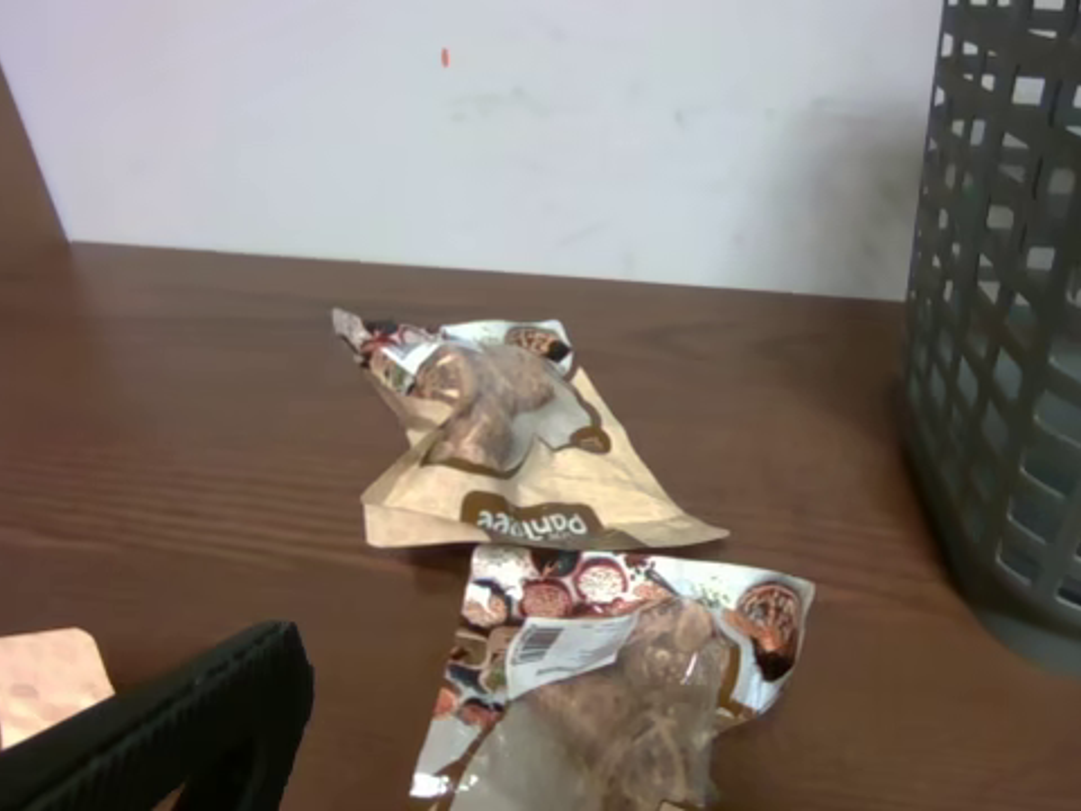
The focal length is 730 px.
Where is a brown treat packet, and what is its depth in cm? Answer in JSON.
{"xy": [627, 652], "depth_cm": 24.7}
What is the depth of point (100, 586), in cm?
31.3
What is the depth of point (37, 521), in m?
0.345
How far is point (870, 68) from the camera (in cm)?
52.2
